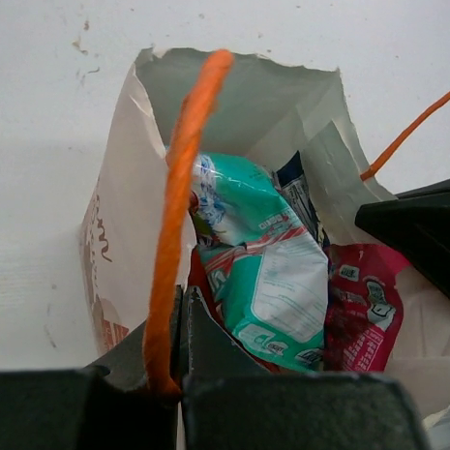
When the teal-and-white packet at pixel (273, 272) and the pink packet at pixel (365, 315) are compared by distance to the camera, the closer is the teal-and-white packet.
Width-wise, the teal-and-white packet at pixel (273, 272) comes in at 6 centimetres.
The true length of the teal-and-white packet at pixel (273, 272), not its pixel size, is 11 centimetres.
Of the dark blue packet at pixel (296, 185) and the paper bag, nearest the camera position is the paper bag.
